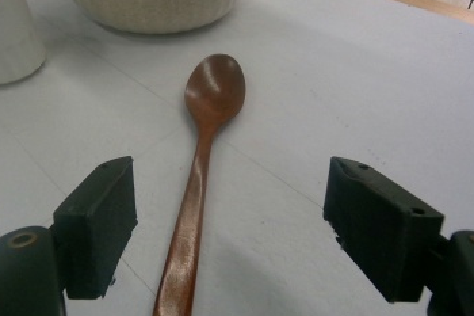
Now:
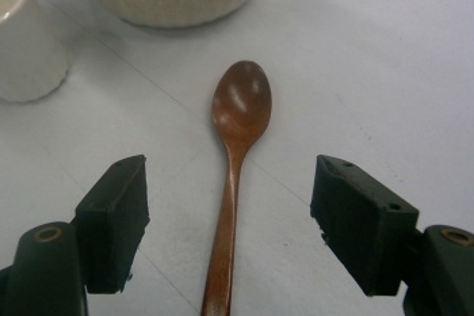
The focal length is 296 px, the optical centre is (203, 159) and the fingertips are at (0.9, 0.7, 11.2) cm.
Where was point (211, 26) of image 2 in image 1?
[190, 36]
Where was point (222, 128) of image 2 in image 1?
[194, 109]
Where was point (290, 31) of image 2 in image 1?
[264, 42]
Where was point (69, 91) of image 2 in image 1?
[43, 80]
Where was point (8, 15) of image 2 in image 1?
out of view
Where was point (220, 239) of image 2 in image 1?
[185, 212]
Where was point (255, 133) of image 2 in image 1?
[227, 116]
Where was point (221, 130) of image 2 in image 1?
[193, 112]
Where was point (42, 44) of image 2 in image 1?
[19, 24]
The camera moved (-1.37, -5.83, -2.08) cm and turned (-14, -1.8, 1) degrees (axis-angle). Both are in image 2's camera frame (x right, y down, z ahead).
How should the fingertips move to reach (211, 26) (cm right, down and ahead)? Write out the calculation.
Match in image 1: (190, 36)
Lens distortion: small
With the camera's turn undone = (190, 36) rotated by (14, 1.8, -1) degrees = (195, -60)
Shift in y = -60 − 26 = -86 px
Pixels from centre = -60 − 159 = -219 px
Depth = (focal length × move down − pixels from centre × move ahead) ÷ shift = (296 × (-5.83) − (-219) × (-2.08)) ÷ (-86) = (-1725.68 − 455.52) ÷ (-86) = -2181.2 ÷ (-86) = 25.4 cm
Right of the camera = (x − centre x) × depth ÷ focal length = (211 − 203) × 25.4 ÷ 296 = 0.7 cm
Down from the camera = (y − centre y) × depth ÷ focal length = (26 − 159) × 25.4 ÷ 296 = -11.4 cm
From the fingertips = (right, down, depth) − fingertips = (0.7, -11.4, 25.4) − (0.9, 0.7, 11.2) = (-0.2, -12.1, 14.2) cm
Would the fingertips close on that exact spot? no
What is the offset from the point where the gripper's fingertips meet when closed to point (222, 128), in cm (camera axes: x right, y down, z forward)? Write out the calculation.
Match in image 1: (194, 109)
Lens distortion: small
With the camera's turn undone = (194, 109) rotated by (14, 1.8, -1) degrees = (201, 30)
Shift in y = 30 − 128 = -98 px
Pixels from centre = 30 − 159 = -129 px
Depth = (focal length × move down − pixels from centre × move ahead) ÷ shift = (296 × (-5.83) − (-129) × (-2.08)) ÷ (-98) = (-1725.68 − 268.32) ÷ (-98) = -1994 ÷ (-98) = 20.3 cm
Right of the camera = (x − centre x) × depth ÷ focal length = (222 − 203) × 20.3 ÷ 296 = 1.3 cm
Down from the camera = (y − centre y) × depth ÷ focal length = (128 − 159) × 20.3 ÷ 296 = -2.1 cm
From the fingertips = (right, down, depth) − fingertips = (1.3, -2.1, 20.3) − (0.9, 0.7, 11.2) = (0.4, -2.8, 9.1) cm
Would the fingertips close on that exact spot? no
